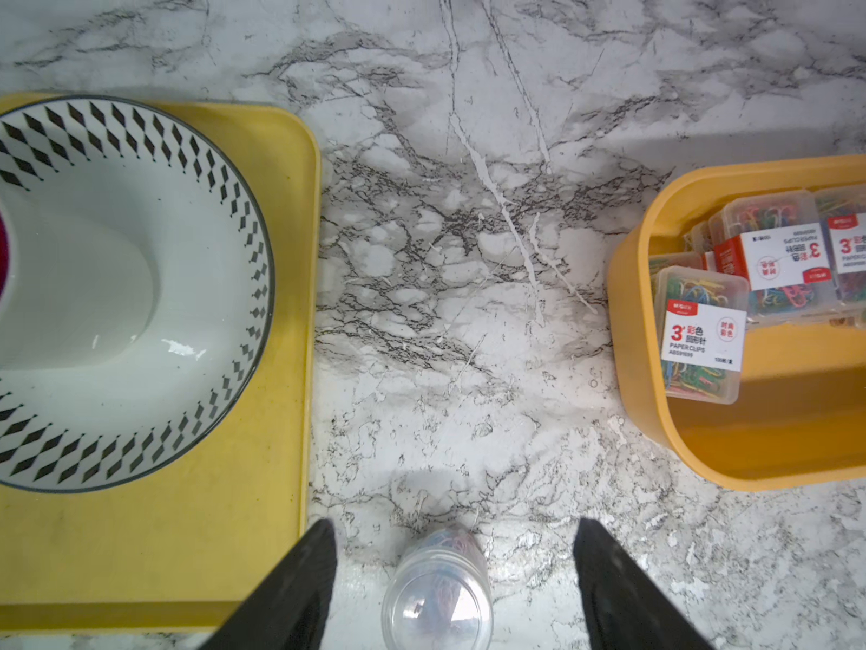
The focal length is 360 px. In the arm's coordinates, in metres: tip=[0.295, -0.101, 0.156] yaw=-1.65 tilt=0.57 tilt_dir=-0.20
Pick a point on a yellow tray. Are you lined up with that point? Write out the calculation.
Yellow tray: pixel (840, 409)
Spot straight below the gripper: (432, 434)
Error right in the image: about 0.286 m
Error up in the image: about 0.014 m
Image right, in the arm's axes = (cos(yaw), sin(yaw)) = (cos(-1.65), sin(-1.65)) = (-0.079, -0.997)
Image up, in the arm's axes = (-sin(yaw), cos(yaw)) = (0.997, -0.079)
Move = error right * image right + error up * image up = 0.286 * (-0.079, -0.997) + 0.014 * (0.997, -0.079) = (-0.009, -0.286) m
Target = tip + move = (0.295, -0.101) + (-0.009, -0.286) = (0.286, -0.387) m
Length of the move = sqrt((-0.009)^2 + (-0.286)^2) = 0.286 m
Lined up (within 0.02 m)? 0.286 >= 0.02, so no
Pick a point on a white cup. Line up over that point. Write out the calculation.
White cup: pixel (68, 314)
Spot straight below the gripper: (432, 434)
Error right in the image: about -0.174 m
Error up in the image: about 0.064 m
Image right, in the arm's axes = (cos(yaw), sin(yaw)) = (cos(-1.65), sin(-1.65)) = (-0.079, -0.997)
Image up, in the arm's axes = (-sin(yaw), cos(yaw)) = (0.997, -0.079)
Move = error right * image right + error up * image up = -0.174 * (-0.079, -0.997) + 0.064 * (0.997, -0.079) = (0.078, 0.168) m
Target = tip + move = (0.295, -0.101) + (0.078, 0.168) = (0.373, 0.067) m
Length of the move = sqrt(0.078^2 + 0.168^2) = 0.185 m
Already lined up (within 0.02 m)? 0.185 >= 0.02, so no
